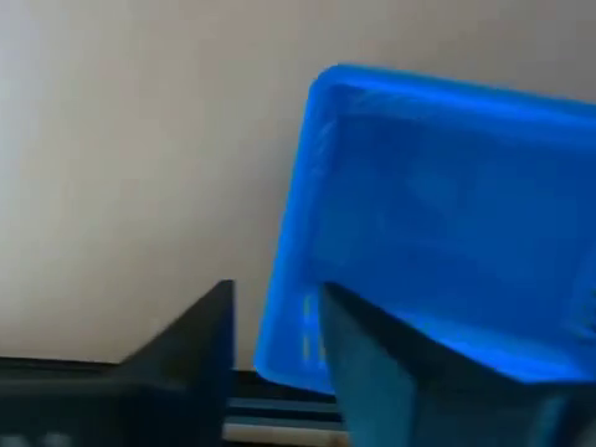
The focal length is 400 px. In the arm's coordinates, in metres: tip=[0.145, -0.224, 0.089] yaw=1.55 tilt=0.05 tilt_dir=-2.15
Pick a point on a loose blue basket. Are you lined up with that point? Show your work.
Loose blue basket: at (462, 212)
Spot straight below the gripper: (270, 196)
Error right in the image ≈ 0.104 m
Error up in the image ≈ -0.009 m
Image right, in the arm's axes = (cos(yaw), sin(yaw)) = (cos(1.55), sin(1.55)) = (0.021, 1.000)
Image up, in the arm's axes = (-sin(yaw), cos(yaw)) = (-1.000, 0.021)
Move = error right * image right + error up * image up = 0.104 * (0.021, 1.000) + (-0.009) * (-1.000, 0.021) = (0.011, 0.104) m
Target = tip + move = (0.145, -0.224) + (0.011, 0.104) = (0.156, -0.120) m
Distance to move = sqrt(0.011^2 + 0.104^2) = 0.105 m
Lined up (within 0.02 m)? 0.105 >= 0.02, so no
